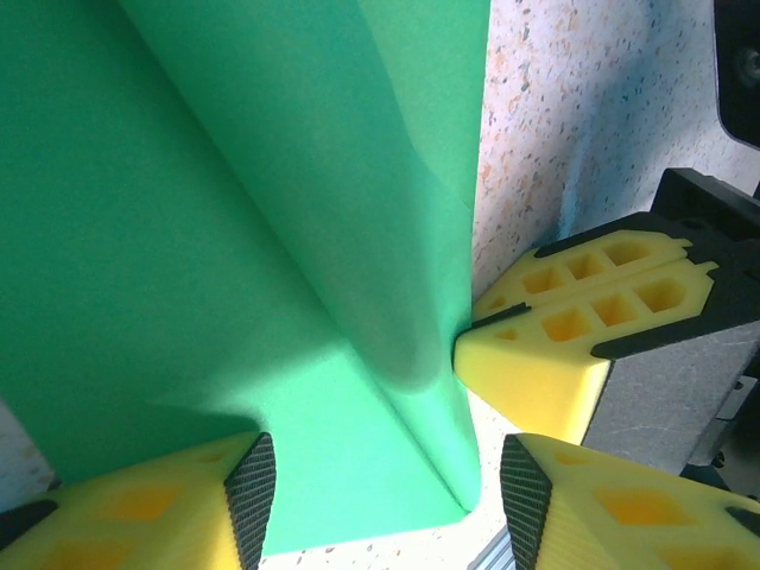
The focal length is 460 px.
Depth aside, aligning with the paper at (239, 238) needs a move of 2.3 centimeters to the left and 4.6 centimeters up.
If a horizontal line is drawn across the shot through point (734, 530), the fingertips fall above it.
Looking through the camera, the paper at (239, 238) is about 7.2 centimeters away.
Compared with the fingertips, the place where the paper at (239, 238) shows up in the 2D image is higher.
